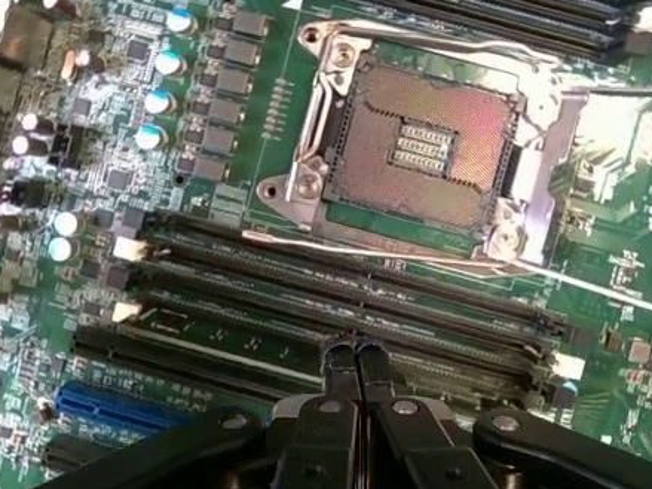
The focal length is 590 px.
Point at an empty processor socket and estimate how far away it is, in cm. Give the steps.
Location: (419, 144)
Opposite edges: (343, 127), (506, 167)
Size in pixels = sqrt((506 - 343)^2 + (167 - 127)^2) = 168 px
Actual size: about 5.8 cm
Depth = focal length * actual size / size in pixels = 590 * 5.8 / 168 = 20.4 cm
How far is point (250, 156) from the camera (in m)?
0.206
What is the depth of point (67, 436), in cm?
20.9
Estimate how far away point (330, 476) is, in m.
0.083
